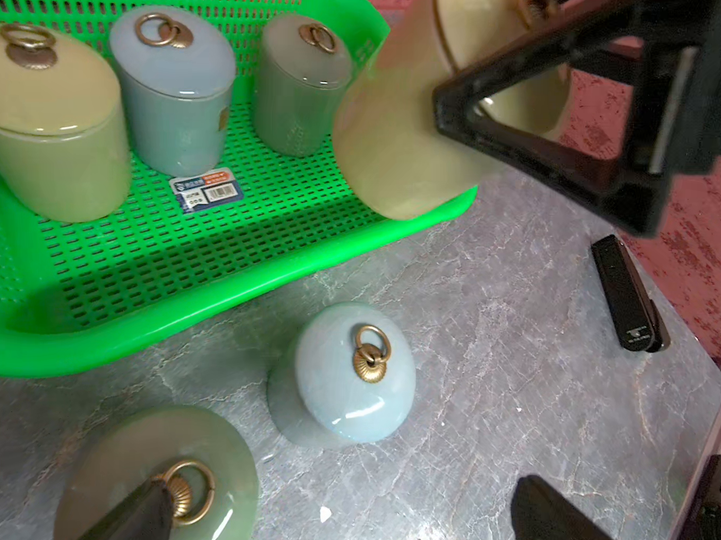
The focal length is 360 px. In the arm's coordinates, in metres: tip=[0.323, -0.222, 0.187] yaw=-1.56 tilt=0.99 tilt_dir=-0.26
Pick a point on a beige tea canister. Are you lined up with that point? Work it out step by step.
Beige tea canister: at (393, 142)
Going straight down, the gripper lands at: (244, 492)
Offset right in the image: about 0.023 m
Offset up in the image: about 0.128 m
Image right, in the arm's axes = (cos(yaw), sin(yaw)) = (cos(-1.56), sin(-1.56)) = (0.011, -1.000)
Image up, in the arm's axes = (-sin(yaw), cos(yaw)) = (1.000, 0.011)
Move = offset right * image right + offset up * image up = 0.023 * (0.011, -1.000) + 0.128 * (1.000, 0.011) = (0.128, -0.022) m
New position = tip + move = (0.323, -0.222) + (0.128, -0.022) = (0.451, -0.244) m
Distance to move = sqrt(0.128^2 + (-0.022)^2) = 0.130 m
Lined up (within 0.02 m)? 0.130 >= 0.02, so no
